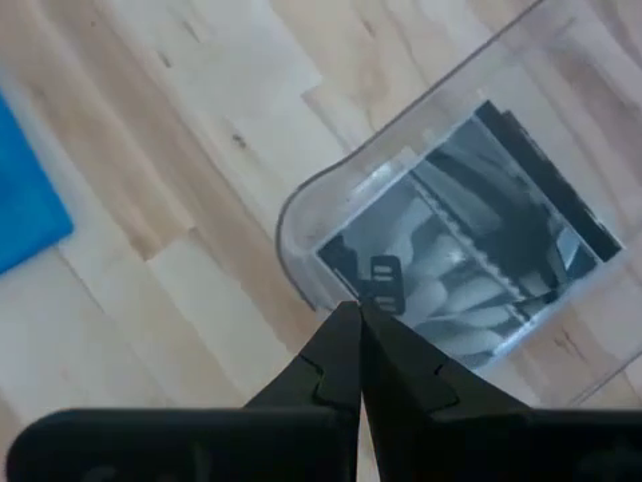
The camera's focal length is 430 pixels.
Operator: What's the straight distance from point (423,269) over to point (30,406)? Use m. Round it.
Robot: 0.29 m
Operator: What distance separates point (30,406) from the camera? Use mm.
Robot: 299 mm
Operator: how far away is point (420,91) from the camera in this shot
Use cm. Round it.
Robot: 30 cm
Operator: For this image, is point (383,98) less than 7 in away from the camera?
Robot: no
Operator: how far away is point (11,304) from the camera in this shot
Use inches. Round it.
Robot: 12 in
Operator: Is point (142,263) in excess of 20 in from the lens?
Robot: no
